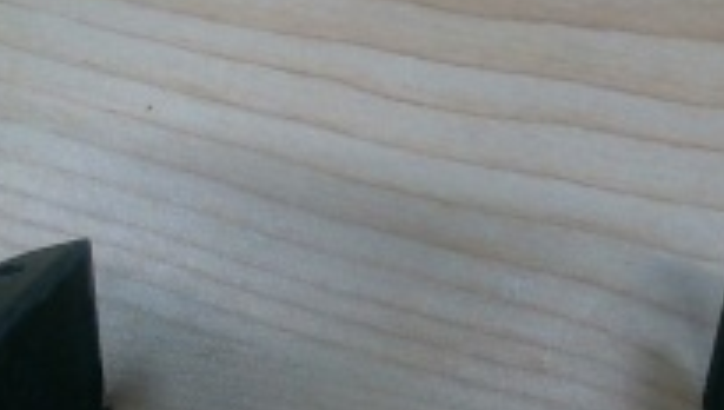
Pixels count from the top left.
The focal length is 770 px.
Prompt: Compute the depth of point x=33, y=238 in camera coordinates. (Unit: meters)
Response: Somewhere near 0.111 meters.

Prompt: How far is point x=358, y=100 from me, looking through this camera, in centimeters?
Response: That's 12.6 centimeters.

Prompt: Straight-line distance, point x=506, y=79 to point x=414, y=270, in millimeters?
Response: About 39 millimeters apart.

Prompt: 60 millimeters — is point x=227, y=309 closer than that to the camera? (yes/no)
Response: No.

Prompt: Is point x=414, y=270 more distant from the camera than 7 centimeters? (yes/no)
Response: Yes.

